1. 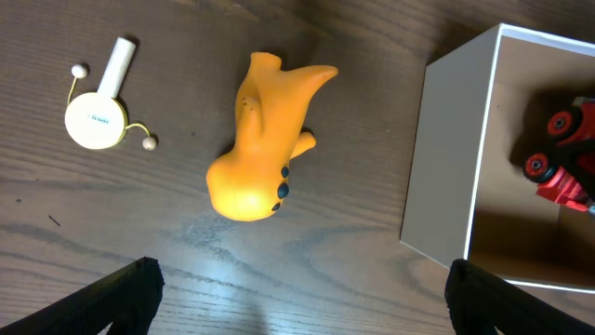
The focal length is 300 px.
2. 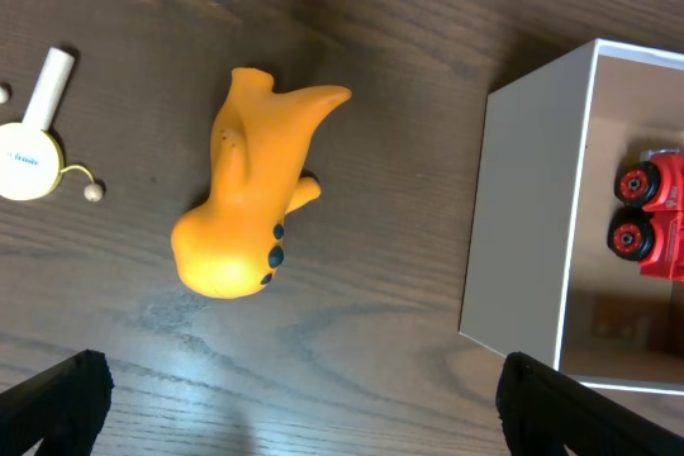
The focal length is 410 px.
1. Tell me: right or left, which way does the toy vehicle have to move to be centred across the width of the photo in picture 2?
left
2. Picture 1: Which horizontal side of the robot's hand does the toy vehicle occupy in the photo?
right
